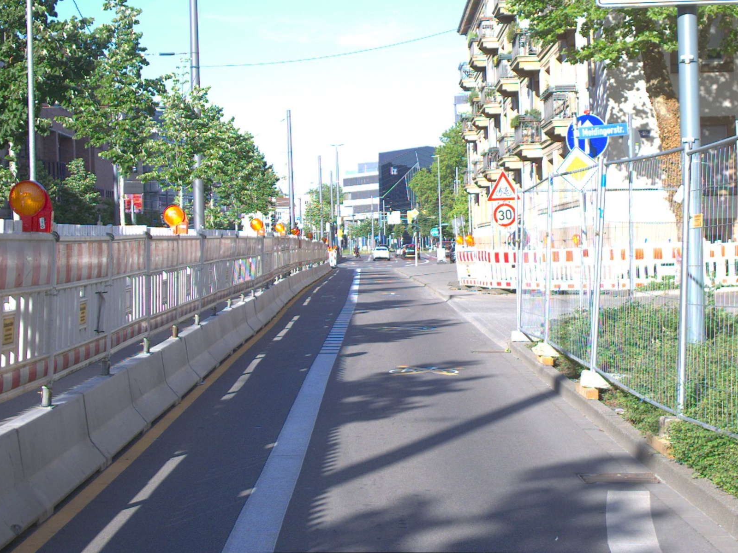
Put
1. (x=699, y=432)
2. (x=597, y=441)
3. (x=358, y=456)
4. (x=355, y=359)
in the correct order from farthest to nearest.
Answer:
(x=355, y=359)
(x=597, y=441)
(x=358, y=456)
(x=699, y=432)

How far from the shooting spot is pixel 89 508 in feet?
30.0

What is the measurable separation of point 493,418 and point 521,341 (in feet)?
27.6

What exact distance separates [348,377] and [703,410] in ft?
23.1

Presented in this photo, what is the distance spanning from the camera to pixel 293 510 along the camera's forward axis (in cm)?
911

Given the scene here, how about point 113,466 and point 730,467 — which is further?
point 113,466

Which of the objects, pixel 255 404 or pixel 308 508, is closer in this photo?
pixel 308 508

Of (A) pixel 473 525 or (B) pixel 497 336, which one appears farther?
(B) pixel 497 336

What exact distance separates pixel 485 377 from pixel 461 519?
880 cm

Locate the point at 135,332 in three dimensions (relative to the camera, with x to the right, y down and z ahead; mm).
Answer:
(-1873, 450, 12709)

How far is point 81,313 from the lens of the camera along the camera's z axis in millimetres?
10254

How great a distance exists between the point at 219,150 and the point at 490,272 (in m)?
8.41

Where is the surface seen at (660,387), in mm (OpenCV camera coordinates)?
(2246, 853, 12177)

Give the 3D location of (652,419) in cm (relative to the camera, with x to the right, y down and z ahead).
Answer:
(215, 108, 1194)

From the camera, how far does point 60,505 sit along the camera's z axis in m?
8.79

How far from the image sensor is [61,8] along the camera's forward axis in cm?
2292

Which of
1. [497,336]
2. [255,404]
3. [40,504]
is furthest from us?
[497,336]

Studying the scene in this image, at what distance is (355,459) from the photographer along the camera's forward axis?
1129 cm

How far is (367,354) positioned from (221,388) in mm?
4672

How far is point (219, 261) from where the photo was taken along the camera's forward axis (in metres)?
18.7

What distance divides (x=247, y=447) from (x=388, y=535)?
351 cm

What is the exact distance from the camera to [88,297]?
10.5m

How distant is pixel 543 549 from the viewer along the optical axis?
7962 mm
